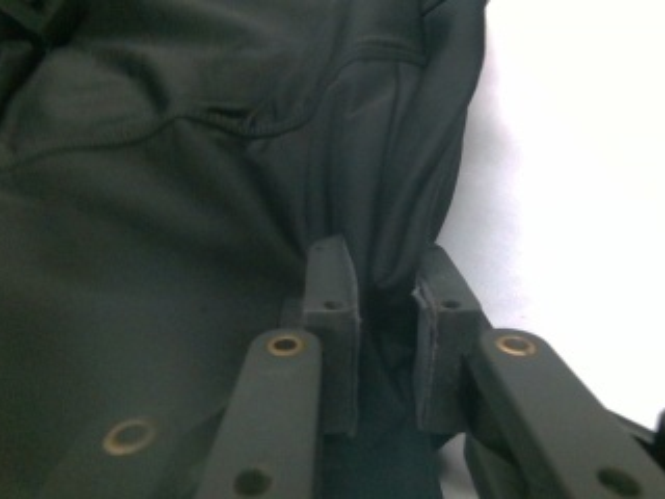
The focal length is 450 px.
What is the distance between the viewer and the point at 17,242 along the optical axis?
5.97 inches

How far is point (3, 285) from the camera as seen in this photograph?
5.55 inches

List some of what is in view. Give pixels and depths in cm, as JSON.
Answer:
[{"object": "black cloth", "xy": [152, 188], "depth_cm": 14.9}]

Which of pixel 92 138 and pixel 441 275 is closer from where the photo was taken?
pixel 441 275

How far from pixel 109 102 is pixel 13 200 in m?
0.050

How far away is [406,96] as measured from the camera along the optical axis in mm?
119

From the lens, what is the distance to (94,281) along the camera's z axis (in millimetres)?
136

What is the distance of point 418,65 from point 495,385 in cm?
9.8

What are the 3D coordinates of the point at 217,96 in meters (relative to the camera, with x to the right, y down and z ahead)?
(-0.041, -0.055, 0.162)

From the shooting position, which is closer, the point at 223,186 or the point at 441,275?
the point at 441,275

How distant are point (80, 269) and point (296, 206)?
7.1 cm

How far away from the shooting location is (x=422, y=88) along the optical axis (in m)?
0.120

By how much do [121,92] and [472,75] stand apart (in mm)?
135

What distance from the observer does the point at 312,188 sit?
12.4 centimetres

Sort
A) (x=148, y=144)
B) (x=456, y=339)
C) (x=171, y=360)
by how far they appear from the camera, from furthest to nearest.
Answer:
1. (x=148, y=144)
2. (x=171, y=360)
3. (x=456, y=339)

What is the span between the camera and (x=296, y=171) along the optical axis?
0.132 metres

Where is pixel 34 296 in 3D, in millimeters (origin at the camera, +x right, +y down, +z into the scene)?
(-90, 14, 136)

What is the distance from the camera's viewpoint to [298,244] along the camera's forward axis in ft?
0.417
